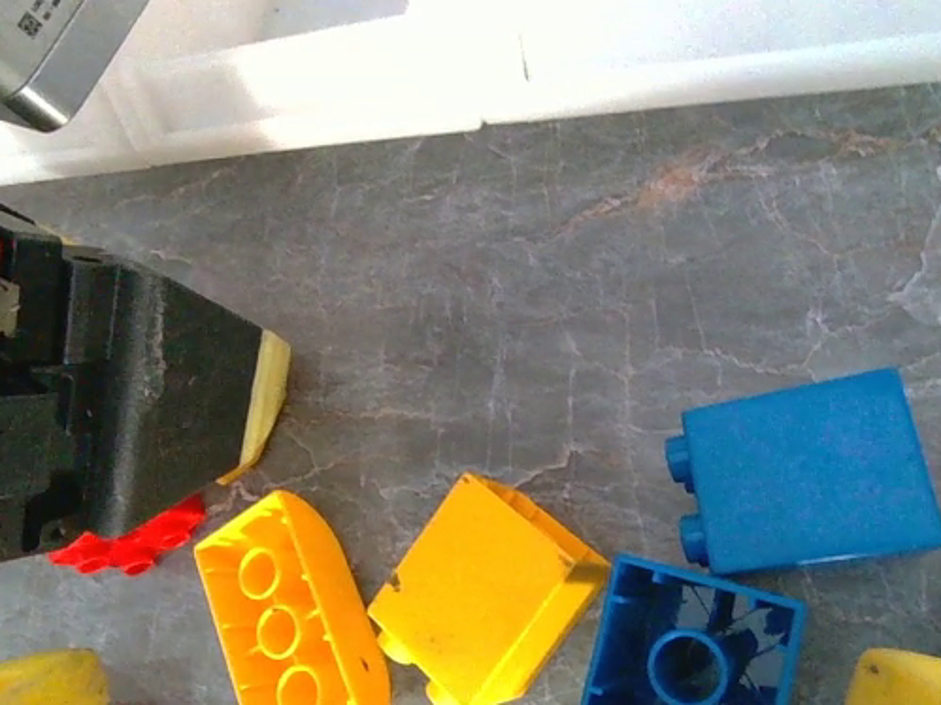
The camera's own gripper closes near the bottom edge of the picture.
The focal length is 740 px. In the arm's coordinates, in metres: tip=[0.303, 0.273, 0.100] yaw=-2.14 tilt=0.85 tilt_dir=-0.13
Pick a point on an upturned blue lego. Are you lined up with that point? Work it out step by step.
Upturned blue lego: pixel (691, 673)
Going straight down, the gripper lands at: (581, 670)
Gap right in the image: about 0.017 m
Gap up in the image: about 0.000 m
Image right, in the arm's axes = (cos(yaw), sin(yaw)) = (cos(-2.14), sin(-2.14)) = (-0.539, -0.842)
Image up, in the arm's axes = (-sin(yaw), cos(yaw)) = (0.842, -0.539)
Move = gap right * image right + gap up * image up = 0.017 * (-0.539, -0.842) + 0.000 * (0.842, -0.539) = (-0.009, -0.014) m
New position = tip + move = (0.303, 0.273) + (-0.009, -0.014) = (0.294, 0.259) m
Distance to move = sqrt((-0.009)^2 + (-0.014)^2) = 0.017 m
Lined up (within 0.02 m)? 0.017 < 0.02, so yes
